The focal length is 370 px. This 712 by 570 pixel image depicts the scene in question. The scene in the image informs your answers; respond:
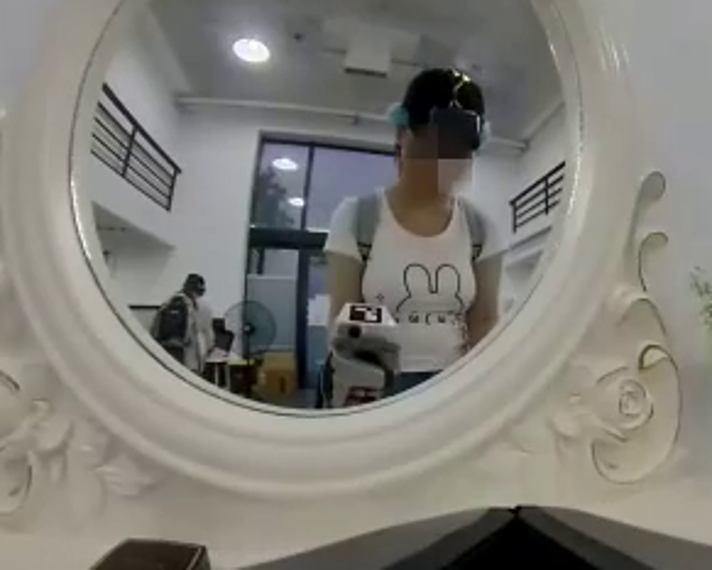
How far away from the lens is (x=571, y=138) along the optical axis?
1.019 feet

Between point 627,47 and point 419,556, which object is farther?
point 627,47

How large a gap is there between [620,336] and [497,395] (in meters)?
0.133

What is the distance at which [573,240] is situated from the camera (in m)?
0.271

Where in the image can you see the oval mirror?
(341,157)

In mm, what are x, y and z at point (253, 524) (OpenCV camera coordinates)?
(-81, 158, 239)

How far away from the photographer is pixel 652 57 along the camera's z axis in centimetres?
31.2

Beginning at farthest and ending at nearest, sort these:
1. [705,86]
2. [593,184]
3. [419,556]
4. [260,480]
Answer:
[705,86] → [593,184] → [260,480] → [419,556]

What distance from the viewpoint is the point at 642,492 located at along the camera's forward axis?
0.240 meters

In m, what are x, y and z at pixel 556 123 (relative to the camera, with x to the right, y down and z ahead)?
(0.187, -0.171, 0.320)

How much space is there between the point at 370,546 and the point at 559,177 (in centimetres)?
33.7

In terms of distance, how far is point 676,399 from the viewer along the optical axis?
0.248 metres

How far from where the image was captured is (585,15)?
29.3 cm

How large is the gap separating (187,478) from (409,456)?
0.487 ft

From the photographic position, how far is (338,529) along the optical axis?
0.789ft

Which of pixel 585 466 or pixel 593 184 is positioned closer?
pixel 585 466

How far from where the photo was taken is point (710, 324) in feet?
0.823

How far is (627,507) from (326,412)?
0.269 metres
